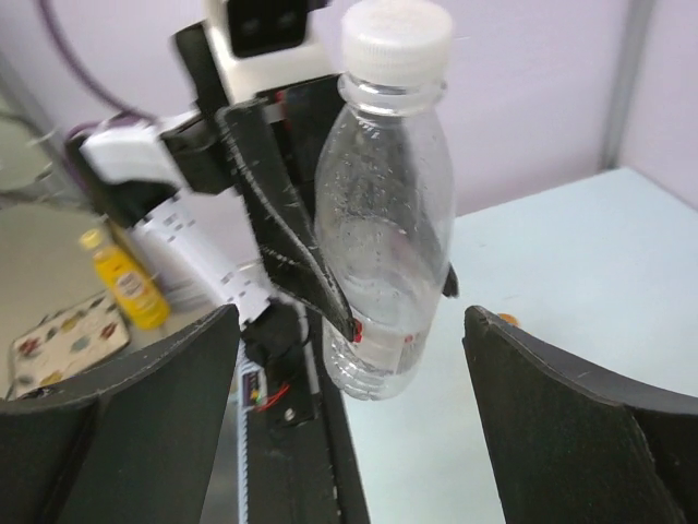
Which would survive longer if the image were gradually cropped from the left: the white cap @ <396, 40> or the yellow bottle @ <134, 289>?

The white cap.

Suppose the image is a map with north at the bottom. Is the white cap @ <396, 40> north of the yellow bottle @ <134, 289>?

No.

If the yellow bottle @ <134, 289> had to be moved to sit on the centre marker, should it go right or left?

Right.

If this scene were split into depth-ordered layers for compositing, would the layer for the yellow bottle @ <134, 289> sit above the layer for the white cap @ <396, 40>?

No.

